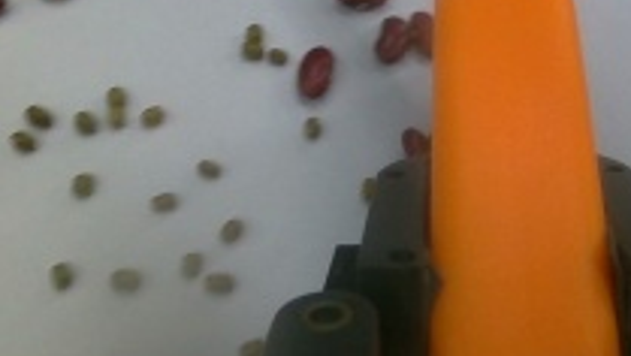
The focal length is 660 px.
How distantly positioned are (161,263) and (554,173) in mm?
94

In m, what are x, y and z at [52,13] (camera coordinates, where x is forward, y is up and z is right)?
(0.183, 0.042, -0.066)

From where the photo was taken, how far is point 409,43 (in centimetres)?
17.7

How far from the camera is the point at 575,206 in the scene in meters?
0.077

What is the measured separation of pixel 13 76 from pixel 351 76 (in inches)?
3.17

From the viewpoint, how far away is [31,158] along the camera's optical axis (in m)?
0.160

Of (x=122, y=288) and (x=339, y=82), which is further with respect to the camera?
(x=339, y=82)

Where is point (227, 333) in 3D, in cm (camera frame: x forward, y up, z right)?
(13.9, -3.1, -1.7)

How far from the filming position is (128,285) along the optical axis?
0.145 meters

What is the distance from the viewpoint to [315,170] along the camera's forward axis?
0.520 feet

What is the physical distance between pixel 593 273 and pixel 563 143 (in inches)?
0.65

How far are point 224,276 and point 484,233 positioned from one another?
0.078 meters

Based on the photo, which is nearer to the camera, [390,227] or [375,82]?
[390,227]

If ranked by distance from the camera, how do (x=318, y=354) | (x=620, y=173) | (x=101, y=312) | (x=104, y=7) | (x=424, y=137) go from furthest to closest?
(x=104, y=7)
(x=424, y=137)
(x=101, y=312)
(x=620, y=173)
(x=318, y=354)

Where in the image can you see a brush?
(511, 37)

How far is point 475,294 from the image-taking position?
7.7 centimetres

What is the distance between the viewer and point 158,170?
6.24 inches

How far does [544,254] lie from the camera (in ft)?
0.249
